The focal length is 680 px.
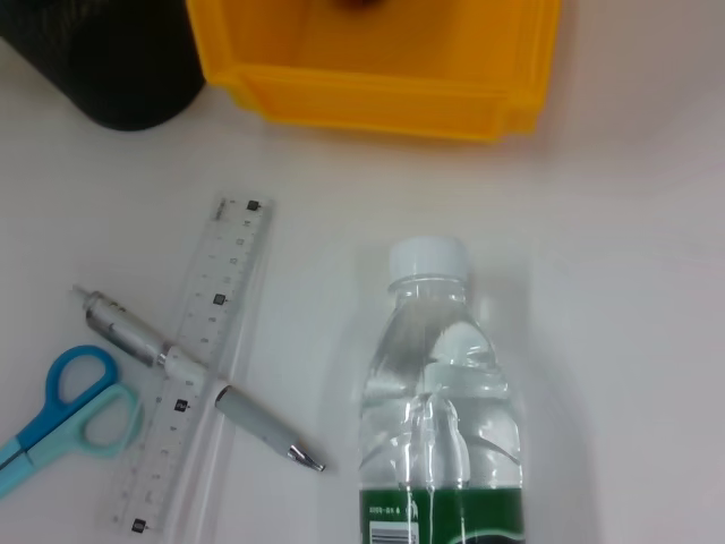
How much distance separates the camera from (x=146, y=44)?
1.028ft

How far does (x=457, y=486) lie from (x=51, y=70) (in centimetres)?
25.0

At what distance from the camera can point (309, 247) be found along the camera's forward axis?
323 mm

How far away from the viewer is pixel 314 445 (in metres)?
0.295

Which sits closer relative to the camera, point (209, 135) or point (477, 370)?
point (477, 370)

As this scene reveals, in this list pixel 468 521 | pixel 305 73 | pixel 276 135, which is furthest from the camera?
pixel 276 135

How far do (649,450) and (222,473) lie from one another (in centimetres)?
17.7

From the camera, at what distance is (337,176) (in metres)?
0.332

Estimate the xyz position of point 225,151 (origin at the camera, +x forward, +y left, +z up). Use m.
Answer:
(0.346, 0.073, 0.062)

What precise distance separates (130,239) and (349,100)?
0.134 m

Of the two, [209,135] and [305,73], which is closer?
[305,73]

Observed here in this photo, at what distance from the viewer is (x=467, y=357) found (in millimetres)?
259

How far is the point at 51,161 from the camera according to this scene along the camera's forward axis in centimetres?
36.2

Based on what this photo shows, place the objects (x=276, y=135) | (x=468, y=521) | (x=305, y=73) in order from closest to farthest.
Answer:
(x=468, y=521), (x=305, y=73), (x=276, y=135)

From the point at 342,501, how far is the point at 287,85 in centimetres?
17.4

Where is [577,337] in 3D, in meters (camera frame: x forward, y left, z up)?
(0.291, -0.088, -0.027)

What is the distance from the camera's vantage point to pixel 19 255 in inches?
13.71

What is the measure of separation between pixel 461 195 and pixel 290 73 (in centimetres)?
9.5

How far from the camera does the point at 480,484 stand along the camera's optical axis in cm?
23.7

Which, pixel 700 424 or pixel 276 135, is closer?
pixel 700 424

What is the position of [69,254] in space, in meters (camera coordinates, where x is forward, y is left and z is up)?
(0.344, 0.149, 0.010)

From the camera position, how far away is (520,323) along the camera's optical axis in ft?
0.973

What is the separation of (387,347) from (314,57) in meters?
0.162
